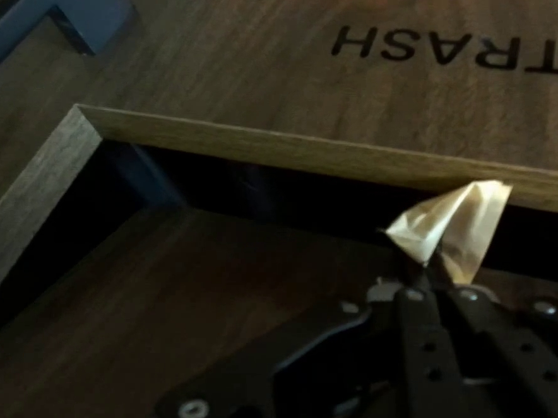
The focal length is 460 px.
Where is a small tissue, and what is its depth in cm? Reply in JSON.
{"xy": [469, 227], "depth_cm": 14.6}
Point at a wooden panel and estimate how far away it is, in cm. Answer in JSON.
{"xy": [276, 75], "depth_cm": 17.3}
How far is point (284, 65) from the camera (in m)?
0.17
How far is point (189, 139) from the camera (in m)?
0.18
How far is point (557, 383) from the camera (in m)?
0.08
